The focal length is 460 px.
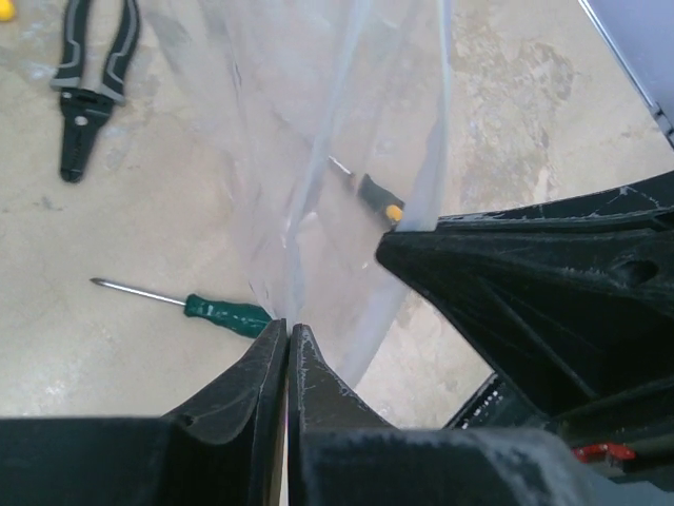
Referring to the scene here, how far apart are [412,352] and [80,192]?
0.32 meters

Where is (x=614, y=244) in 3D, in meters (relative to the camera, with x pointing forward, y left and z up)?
(0.117, -0.070, 0.002)

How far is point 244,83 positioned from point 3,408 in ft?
1.08

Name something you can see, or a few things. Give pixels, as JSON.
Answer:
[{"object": "screwdriver", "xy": [377, 198]}]

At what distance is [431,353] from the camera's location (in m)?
0.45

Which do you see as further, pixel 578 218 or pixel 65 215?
pixel 65 215

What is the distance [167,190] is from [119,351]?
13.6 centimetres

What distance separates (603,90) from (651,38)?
0.370 feet

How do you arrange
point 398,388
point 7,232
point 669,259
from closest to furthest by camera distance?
1. point 669,259
2. point 7,232
3. point 398,388

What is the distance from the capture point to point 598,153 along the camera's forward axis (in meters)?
0.56

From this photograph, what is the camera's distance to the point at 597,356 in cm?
13.9

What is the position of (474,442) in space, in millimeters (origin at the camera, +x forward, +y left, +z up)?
(33, -10, -13)

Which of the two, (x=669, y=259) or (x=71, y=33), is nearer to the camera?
(x=669, y=259)

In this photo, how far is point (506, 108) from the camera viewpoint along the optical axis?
51.8 cm

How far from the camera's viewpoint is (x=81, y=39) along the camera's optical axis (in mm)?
358

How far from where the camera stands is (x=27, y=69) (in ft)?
1.14

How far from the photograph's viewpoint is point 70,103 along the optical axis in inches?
13.69

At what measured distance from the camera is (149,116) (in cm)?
37.7
